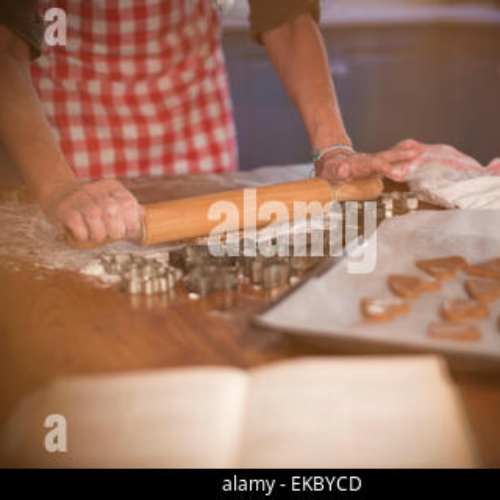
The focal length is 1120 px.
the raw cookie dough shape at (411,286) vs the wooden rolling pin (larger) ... The wooden rolling pin
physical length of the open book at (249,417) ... 1.3ft
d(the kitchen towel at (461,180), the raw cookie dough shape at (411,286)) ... 1.4ft
